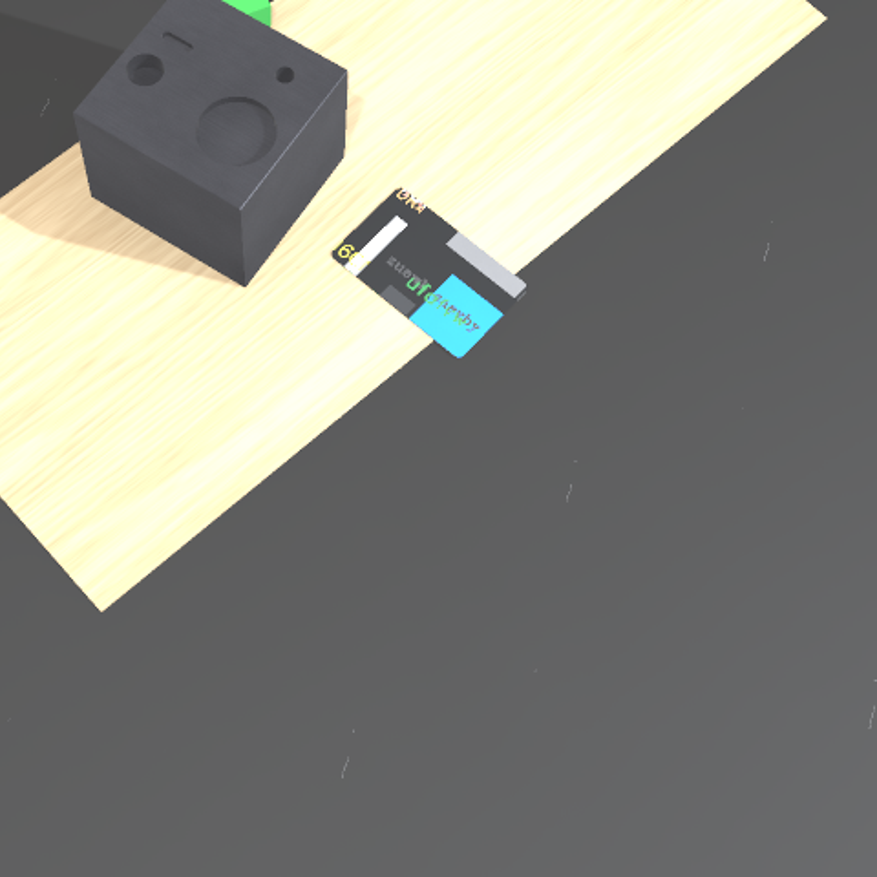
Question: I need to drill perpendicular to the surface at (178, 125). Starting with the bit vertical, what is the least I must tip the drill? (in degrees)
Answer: 0°

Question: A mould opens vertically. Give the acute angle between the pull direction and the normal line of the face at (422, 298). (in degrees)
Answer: 0°

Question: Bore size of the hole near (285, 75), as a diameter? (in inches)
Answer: 0.4 inches

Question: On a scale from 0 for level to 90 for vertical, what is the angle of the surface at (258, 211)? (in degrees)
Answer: 90°

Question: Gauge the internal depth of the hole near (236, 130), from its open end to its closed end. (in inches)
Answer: 0.2 inches

